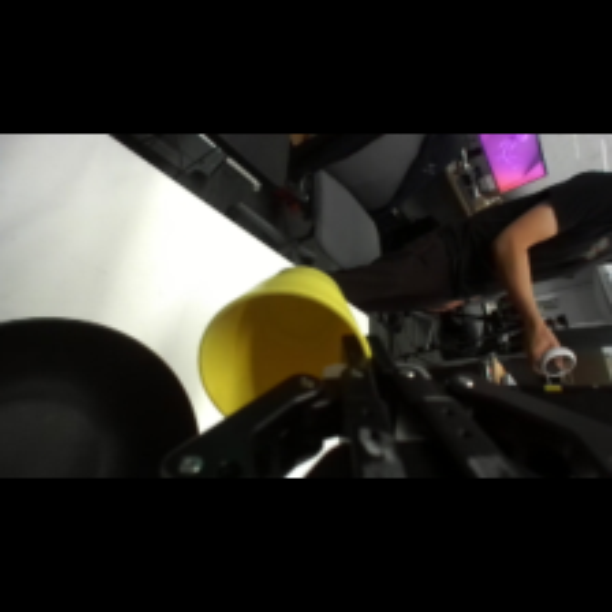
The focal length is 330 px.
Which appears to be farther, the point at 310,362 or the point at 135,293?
the point at 135,293

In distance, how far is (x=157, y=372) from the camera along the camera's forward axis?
224 mm

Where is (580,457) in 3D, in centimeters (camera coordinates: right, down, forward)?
(6.8, 3.7, 8.3)

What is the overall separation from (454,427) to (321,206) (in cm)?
123.2

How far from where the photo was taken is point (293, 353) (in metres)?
0.201

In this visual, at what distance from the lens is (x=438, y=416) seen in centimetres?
8.8

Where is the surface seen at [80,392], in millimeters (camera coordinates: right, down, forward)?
(-156, 57, 227)

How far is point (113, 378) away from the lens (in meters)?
0.227

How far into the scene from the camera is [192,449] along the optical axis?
0.083 meters

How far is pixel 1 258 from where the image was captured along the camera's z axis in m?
0.218

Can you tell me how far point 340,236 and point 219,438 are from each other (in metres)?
1.265

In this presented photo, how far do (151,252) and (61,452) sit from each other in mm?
170

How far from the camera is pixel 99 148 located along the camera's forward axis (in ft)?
0.941

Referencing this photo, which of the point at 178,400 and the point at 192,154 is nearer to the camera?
the point at 178,400

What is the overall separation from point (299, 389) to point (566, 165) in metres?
2.858

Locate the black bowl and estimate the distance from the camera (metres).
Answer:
(75,400), 0.226 metres

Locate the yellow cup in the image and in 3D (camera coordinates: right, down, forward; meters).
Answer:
(277,345), at (-0.018, 0.021, 0.199)

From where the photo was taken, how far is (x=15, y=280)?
0.221 meters

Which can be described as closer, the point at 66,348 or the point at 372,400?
the point at 372,400
